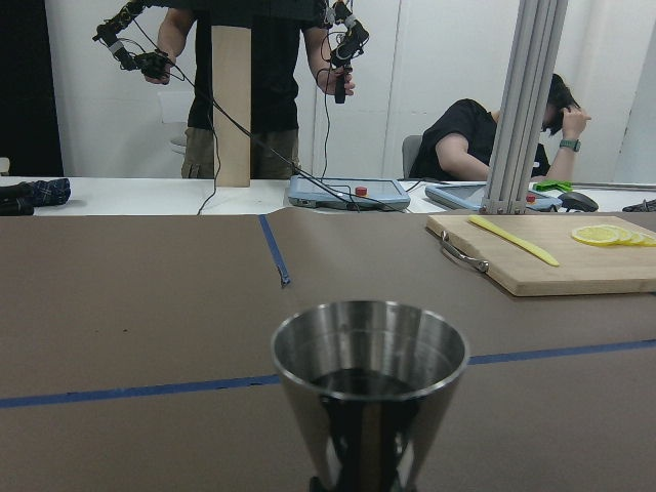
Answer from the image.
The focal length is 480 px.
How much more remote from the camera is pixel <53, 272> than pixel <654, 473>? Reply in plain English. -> From the camera, pixel <53, 272> is more distant than pixel <654, 473> by 20.4 cm.
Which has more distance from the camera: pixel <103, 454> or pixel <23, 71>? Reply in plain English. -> Out of pixel <23, 71> and pixel <103, 454>, the one further from the camera is pixel <23, 71>.
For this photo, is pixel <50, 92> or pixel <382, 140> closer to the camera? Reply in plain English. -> The nearer to the camera, of pixel <50, 92> and pixel <382, 140>, is pixel <50, 92>.
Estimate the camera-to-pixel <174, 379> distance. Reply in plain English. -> In this image, the depth of pixel <174, 379> is roughly 33.4 cm.
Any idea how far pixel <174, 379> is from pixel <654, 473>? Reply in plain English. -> The segment joining pixel <174, 379> and pixel <654, 473> has a length of 30.8 cm.
